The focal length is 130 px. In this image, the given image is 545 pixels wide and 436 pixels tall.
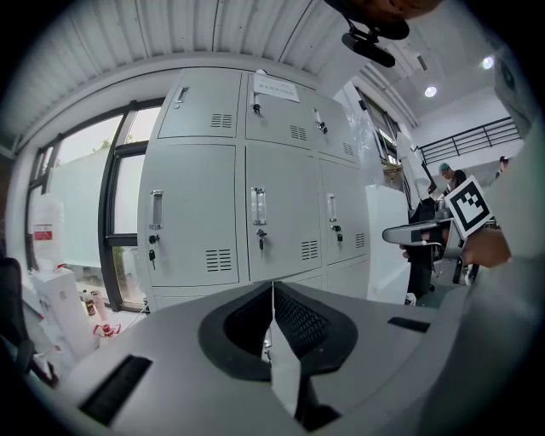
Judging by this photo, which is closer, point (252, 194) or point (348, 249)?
point (252, 194)

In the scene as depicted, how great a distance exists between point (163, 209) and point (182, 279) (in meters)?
0.200

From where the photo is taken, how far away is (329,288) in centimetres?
44.9

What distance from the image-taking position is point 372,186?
20.89 inches

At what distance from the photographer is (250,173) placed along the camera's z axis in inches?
14.95

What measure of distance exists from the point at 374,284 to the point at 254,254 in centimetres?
62.4

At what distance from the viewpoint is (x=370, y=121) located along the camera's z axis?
1.549 meters

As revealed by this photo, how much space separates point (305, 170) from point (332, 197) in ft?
0.507

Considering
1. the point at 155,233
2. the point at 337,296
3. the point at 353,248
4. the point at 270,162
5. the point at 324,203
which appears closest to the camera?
the point at 337,296

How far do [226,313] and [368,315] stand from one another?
0.076 meters

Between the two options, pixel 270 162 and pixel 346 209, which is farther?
pixel 346 209

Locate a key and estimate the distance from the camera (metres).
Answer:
[261,241], 0.374 metres

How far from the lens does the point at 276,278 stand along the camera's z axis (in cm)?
38.3

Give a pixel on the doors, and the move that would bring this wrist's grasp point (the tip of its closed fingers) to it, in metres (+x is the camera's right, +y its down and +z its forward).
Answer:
(197, 214), offset (-0.209, -0.068, 0.215)

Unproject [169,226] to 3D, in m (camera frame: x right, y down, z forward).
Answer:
(-0.276, 0.018, 0.297)

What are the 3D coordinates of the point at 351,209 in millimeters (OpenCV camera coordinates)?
(351, -45, 513)

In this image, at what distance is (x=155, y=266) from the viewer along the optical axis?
27.3 centimetres

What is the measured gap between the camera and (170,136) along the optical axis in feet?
0.994

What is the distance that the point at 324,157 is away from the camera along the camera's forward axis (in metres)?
0.482
